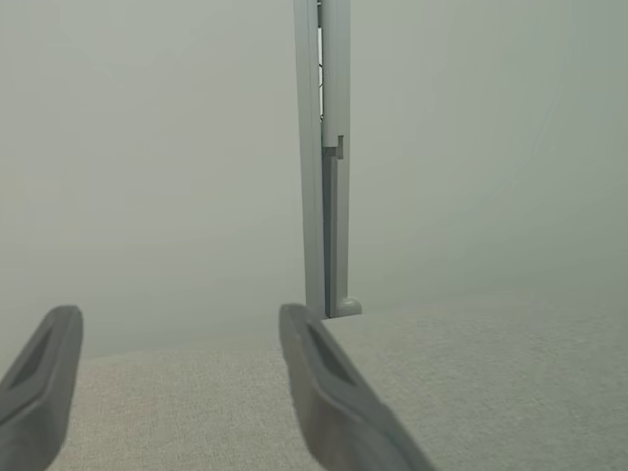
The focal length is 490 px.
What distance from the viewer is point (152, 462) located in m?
0.289

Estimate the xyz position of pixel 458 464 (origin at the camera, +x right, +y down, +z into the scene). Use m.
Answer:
(0.081, 0.132, 0.298)

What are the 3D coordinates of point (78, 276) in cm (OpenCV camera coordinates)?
(-35.6, 6.0, 69.9)

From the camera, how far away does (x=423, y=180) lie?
828 mm

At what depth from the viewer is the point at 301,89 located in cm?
73.2

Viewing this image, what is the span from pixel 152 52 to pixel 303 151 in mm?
254

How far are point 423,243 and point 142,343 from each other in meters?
0.480

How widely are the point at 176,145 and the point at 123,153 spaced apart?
0.077 m

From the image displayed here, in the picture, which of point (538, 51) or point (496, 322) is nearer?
point (496, 322)

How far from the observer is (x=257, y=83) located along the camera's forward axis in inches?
27.94

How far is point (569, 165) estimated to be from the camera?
2.898 feet

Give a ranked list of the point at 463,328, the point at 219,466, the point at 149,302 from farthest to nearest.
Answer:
the point at 149,302
the point at 463,328
the point at 219,466

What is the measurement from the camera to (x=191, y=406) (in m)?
0.350

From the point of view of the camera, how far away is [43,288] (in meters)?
0.687

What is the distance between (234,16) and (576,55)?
49.9 cm

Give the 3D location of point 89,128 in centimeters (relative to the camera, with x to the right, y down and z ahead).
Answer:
(-30.8, -15.2, 65.2)

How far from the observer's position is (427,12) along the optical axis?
75.8 cm

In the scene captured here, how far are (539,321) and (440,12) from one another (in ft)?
1.554

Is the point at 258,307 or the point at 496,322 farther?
the point at 258,307

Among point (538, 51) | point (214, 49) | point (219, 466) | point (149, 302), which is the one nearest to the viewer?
point (219, 466)

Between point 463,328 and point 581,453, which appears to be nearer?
point 581,453

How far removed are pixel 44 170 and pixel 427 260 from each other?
614 mm

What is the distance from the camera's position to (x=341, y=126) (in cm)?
77.1
